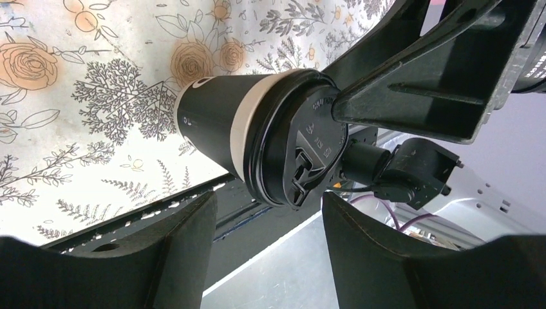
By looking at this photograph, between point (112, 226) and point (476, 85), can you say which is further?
point (112, 226)

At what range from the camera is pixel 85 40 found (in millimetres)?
174

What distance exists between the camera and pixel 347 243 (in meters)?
0.098

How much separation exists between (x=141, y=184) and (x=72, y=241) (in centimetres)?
6.1

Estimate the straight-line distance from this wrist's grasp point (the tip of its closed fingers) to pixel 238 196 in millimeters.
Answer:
166

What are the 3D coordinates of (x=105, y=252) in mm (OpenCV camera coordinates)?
(-37, 21, 61)

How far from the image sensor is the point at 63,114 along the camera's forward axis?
176 millimetres

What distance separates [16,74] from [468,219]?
1.440 ft

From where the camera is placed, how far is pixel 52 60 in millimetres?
165

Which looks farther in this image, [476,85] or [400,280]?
[476,85]

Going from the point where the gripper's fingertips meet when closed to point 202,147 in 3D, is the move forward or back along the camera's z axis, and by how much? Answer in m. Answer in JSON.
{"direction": "forward", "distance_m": 0.049}

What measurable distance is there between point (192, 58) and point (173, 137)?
0.223 ft

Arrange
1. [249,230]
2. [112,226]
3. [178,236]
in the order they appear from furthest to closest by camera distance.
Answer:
[249,230]
[112,226]
[178,236]

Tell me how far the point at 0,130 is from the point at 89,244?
0.098 meters

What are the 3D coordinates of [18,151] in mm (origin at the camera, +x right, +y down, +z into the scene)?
(-154, -4, 165)

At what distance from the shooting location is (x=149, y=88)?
210mm

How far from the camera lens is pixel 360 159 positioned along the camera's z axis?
411 millimetres

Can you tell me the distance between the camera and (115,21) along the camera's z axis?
0.182m

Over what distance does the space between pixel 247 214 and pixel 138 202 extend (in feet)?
0.430

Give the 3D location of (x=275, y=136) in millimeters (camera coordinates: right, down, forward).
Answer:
(1, -11, 145)

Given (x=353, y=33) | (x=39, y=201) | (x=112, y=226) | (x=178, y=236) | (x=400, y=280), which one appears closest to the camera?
(x=400, y=280)

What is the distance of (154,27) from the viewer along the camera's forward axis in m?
0.201

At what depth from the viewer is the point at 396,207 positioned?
2.366 feet

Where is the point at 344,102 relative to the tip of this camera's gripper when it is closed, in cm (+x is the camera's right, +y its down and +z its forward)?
(4.2, -5.0, 0.7)

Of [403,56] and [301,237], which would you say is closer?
[403,56]

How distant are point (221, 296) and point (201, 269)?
0.813 ft

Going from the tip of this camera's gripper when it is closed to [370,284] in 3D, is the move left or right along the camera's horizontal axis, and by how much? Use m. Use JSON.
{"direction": "right", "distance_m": 0.029}
